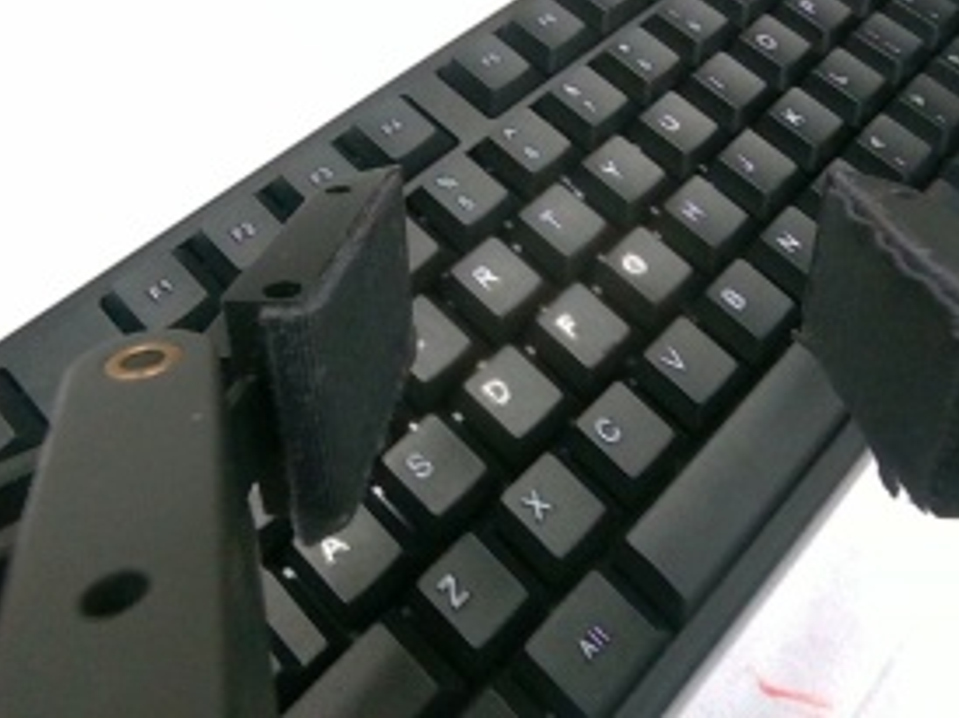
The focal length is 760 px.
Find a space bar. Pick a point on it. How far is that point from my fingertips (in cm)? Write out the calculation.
Where the fingertips would meet: at (594, 264), depth ≈ 10.8 cm
Space bar: at (712, 509), depth ≈ 13.2 cm
Forward = object depth − fingertip depth = 13.2 − 10.8 = 2.4 cm
Right of the fingertips ≈ 2.2 cm
Down from the fingertips ≈ 4.1 cm
Straight-line distance = √(forward² + right² + down²) = √(2.4² + 2.2² + 4.1²) = 5.2 cm
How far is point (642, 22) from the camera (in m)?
0.187
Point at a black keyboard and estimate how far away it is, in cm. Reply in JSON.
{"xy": [897, 26], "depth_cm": 19.0}
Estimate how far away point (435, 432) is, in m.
0.133
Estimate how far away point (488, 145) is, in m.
0.164
